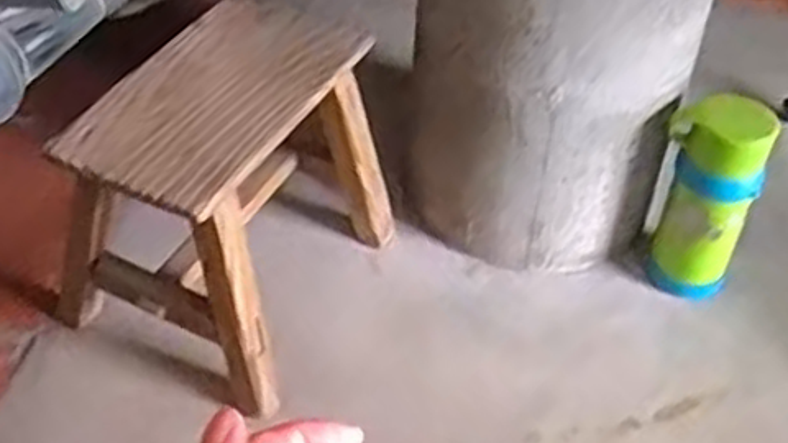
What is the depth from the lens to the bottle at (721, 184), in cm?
106.8
